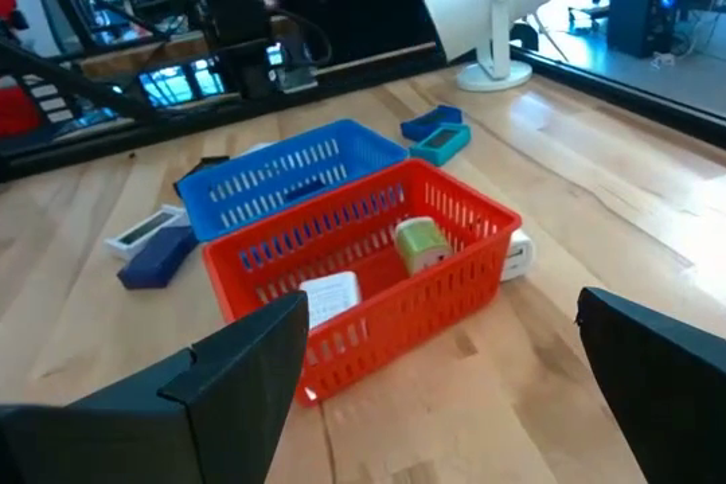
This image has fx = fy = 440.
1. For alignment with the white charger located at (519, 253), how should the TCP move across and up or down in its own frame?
Right by 5.5cm, down by 4.7cm
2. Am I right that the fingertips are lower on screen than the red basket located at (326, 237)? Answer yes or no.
Yes
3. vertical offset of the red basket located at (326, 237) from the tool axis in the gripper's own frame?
Down by 4.7cm
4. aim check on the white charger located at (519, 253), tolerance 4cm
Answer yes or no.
No
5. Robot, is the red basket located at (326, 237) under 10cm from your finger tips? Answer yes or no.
No
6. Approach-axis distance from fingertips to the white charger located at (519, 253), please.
Roughly 15.7cm
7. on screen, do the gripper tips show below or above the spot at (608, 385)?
Above
